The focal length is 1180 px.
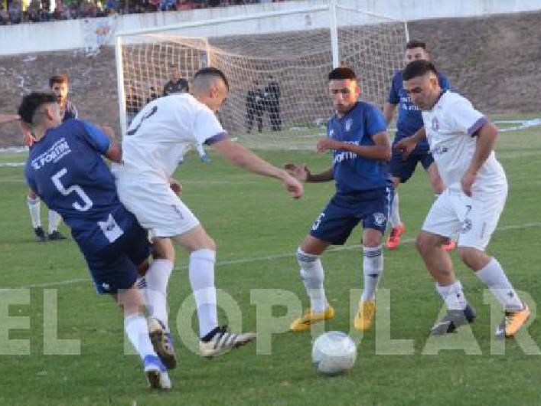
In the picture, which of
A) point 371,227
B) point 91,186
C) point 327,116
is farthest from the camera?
point 327,116

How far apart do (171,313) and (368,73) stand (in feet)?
71.8

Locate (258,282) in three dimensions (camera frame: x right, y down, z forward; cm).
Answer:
(-12, 78, 1158)

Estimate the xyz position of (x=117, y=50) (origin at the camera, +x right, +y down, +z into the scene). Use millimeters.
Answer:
(-3716, -3707, 28632)

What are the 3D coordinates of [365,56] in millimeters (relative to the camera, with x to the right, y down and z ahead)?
(2637, -4072, 32787)

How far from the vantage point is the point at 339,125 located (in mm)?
9736

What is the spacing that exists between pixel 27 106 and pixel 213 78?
1264 mm

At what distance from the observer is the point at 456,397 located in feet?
21.9

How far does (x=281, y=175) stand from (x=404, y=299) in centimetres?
297

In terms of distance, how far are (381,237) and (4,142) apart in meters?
40.3

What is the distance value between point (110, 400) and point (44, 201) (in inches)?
61.6

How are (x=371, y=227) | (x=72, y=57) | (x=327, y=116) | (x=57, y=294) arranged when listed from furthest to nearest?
1. (x=72, y=57)
2. (x=327, y=116)
3. (x=57, y=294)
4. (x=371, y=227)

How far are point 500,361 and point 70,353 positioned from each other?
10.5 ft

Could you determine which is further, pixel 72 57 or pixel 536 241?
pixel 72 57

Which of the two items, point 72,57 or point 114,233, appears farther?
point 72,57

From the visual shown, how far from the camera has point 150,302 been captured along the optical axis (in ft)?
27.2

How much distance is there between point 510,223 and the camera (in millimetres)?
15046

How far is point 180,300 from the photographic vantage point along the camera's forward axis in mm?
10873

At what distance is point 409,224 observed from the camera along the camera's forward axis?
15887 mm

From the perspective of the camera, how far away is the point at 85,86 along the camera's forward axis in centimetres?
4936

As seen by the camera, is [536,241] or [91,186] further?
[536,241]

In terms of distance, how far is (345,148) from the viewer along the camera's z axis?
30.2 feet

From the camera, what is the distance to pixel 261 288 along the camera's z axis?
36.7ft
